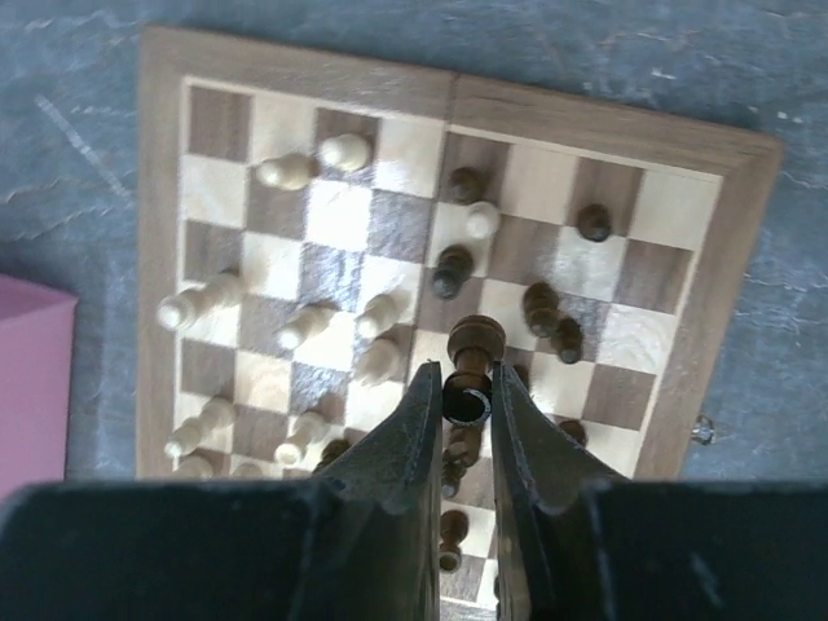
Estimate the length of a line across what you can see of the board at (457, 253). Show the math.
Physical size ≈ 28.8 cm
Edge pixels: (140, 251), (748, 256)
Size in pixels = √((748 − 140)² + (256 − 251)²) = 608 px
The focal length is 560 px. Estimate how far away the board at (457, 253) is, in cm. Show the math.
Distance = focal length × physical size ÷ size in pixels = 560 × 28.8 ÷ 608 = 26.5 cm
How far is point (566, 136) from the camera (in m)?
0.241
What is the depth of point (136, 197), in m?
0.291
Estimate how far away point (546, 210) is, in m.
0.250
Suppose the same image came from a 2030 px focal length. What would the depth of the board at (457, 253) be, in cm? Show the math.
Distance = focal length × physical size ÷ size in pixels = 2030 × 28.8 ÷ 608 = 96.2 cm
